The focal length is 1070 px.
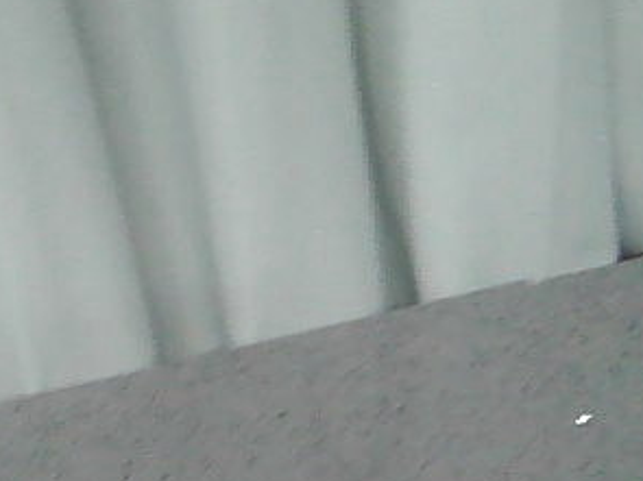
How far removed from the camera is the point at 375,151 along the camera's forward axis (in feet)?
1.94

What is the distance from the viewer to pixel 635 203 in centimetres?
67.4

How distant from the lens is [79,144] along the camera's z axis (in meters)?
0.49

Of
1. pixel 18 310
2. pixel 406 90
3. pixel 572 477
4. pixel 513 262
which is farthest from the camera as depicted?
pixel 513 262

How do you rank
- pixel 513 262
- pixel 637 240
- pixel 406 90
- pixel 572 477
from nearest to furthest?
pixel 572 477, pixel 406 90, pixel 513 262, pixel 637 240

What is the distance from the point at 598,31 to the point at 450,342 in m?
0.18

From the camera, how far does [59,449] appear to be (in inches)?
20.01

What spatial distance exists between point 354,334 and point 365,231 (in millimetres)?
56

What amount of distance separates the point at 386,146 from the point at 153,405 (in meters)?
0.19

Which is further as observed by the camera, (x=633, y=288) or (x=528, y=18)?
(x=633, y=288)

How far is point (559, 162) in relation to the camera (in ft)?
1.94

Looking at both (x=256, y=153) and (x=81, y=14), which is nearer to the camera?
(x=81, y=14)

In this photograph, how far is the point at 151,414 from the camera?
1.738 feet

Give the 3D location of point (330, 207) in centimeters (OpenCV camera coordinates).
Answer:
(0.5, -1.7, 56.6)

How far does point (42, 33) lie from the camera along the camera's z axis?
45.9 cm

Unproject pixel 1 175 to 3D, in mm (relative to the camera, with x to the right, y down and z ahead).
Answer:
(-142, -29, 475)

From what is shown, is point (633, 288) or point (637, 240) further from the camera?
point (637, 240)

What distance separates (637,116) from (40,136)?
355 millimetres

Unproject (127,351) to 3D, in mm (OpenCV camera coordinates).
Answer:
(-101, 58, 555)

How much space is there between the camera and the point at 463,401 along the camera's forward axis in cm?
53.3

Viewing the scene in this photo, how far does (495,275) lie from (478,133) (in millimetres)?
93

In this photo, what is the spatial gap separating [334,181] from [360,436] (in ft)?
0.44

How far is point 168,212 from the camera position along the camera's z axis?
0.55 metres
